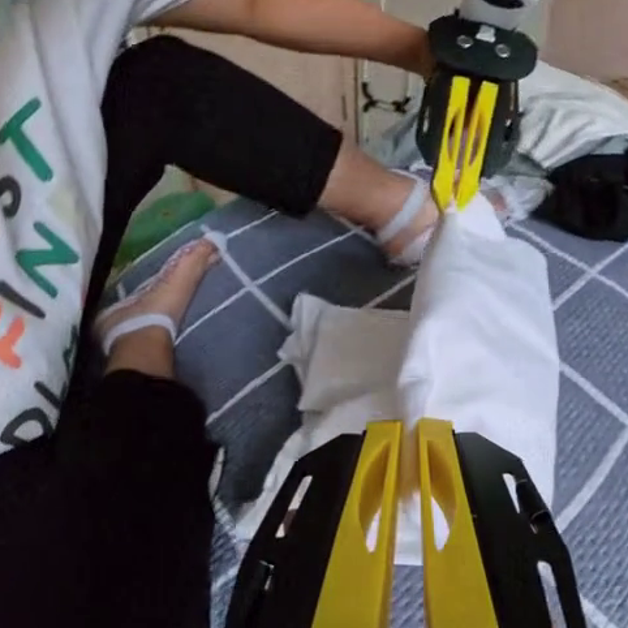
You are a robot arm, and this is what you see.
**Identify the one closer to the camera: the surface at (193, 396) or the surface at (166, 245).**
the surface at (193, 396)

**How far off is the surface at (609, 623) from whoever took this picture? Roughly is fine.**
18 cm

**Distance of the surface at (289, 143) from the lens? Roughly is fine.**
56 cm

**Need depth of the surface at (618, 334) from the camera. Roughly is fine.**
41 cm

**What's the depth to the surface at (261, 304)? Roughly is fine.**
61 cm

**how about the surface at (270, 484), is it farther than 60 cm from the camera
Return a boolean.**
false

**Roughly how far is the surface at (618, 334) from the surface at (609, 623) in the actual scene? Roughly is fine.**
40 cm

